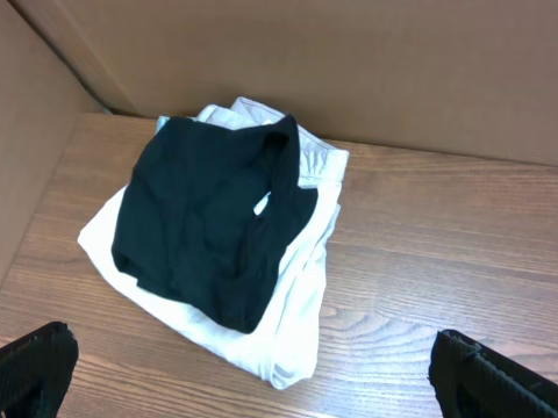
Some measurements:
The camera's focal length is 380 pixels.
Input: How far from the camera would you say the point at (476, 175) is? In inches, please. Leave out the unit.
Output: 22.1
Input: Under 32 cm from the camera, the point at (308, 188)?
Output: No.
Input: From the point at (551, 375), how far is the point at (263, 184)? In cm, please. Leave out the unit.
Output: 39.8
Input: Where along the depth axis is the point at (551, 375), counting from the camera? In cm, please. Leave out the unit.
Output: 45.1
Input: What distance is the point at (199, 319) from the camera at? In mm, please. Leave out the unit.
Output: 438
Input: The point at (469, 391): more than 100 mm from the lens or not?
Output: No.
